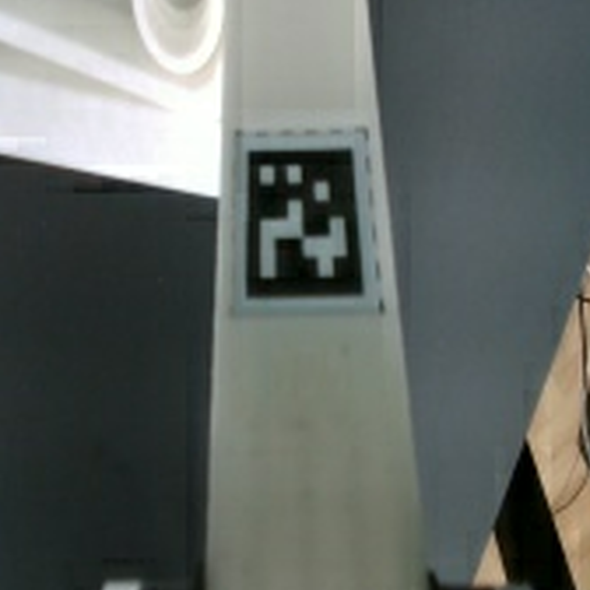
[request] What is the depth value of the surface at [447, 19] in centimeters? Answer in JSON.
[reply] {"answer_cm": 25.2}
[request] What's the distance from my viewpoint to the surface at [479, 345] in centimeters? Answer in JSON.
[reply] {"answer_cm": 32.5}
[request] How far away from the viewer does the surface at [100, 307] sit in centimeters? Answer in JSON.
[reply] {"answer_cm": 28.2}
